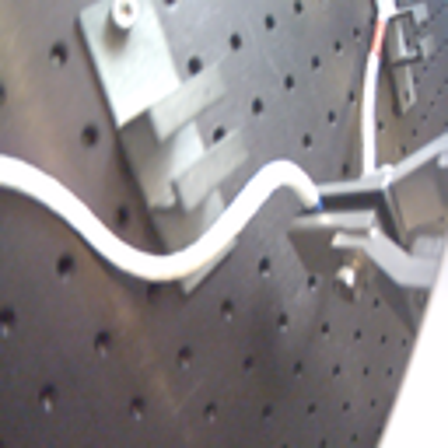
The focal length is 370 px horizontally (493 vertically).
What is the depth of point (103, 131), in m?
0.12
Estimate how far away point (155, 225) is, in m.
0.13
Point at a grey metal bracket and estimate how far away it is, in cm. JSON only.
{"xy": [155, 113], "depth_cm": 10.3}
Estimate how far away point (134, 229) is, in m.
0.13
